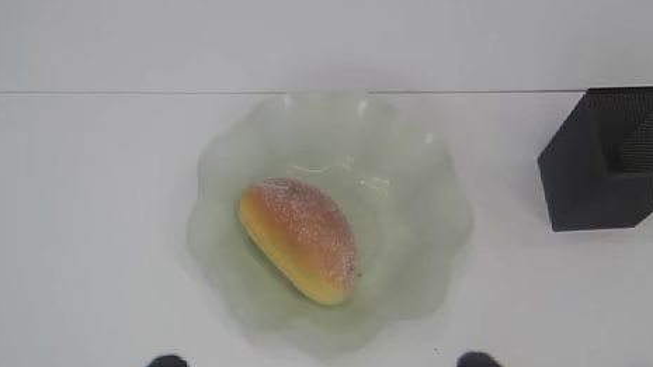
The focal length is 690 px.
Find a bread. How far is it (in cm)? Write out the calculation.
Pixel: (295, 222)
Edges: (257, 182), (354, 286)
Size in the image = √((354 − 257)² + (286 − 182)²) = 142 px
Actual size ≈ 11.2 cm
Depth = focal length × actual size ÷ size in the image = 690 × 11.2 ÷ 142 = 54.4 cm
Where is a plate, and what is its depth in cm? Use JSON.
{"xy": [351, 145], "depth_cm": 59.0}
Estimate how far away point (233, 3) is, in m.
0.676
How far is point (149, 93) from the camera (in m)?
0.632
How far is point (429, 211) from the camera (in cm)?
55.7
